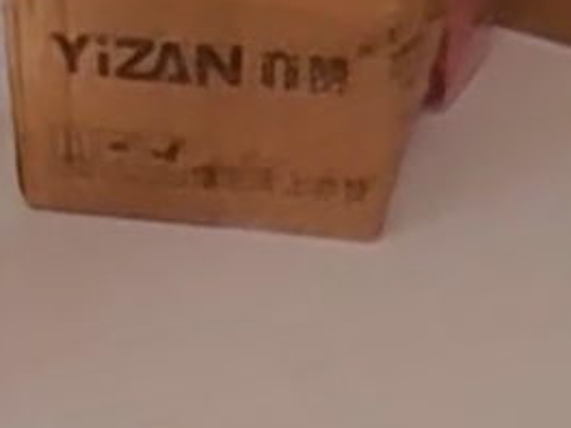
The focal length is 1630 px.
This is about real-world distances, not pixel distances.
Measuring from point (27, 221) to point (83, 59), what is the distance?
0.251 ft

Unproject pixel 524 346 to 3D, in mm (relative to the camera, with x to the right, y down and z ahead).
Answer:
(84, 47, 581)

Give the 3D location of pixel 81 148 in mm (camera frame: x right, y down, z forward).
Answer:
(-78, -25, 625)

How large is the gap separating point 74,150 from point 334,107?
0.103m

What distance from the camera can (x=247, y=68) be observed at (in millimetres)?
598

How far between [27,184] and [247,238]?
0.090 metres

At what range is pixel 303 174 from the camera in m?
0.616

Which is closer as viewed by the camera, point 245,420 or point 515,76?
point 245,420

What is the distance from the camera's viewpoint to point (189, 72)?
23.63 inches

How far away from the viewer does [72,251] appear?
636 mm

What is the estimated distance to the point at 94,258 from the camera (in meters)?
0.634

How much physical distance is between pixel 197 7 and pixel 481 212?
0.139 meters

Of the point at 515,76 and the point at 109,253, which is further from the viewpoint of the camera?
the point at 515,76

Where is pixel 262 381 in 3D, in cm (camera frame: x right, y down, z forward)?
(-0.8, 6.1, 59.9)

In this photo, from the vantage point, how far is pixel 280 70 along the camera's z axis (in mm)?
596

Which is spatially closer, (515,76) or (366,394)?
(366,394)

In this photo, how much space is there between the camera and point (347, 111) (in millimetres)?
600

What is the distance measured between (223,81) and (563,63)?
19.2 cm

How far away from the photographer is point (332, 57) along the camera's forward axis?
58.9 centimetres

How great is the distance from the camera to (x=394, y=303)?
0.604 m

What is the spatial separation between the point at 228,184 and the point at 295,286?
4.6cm
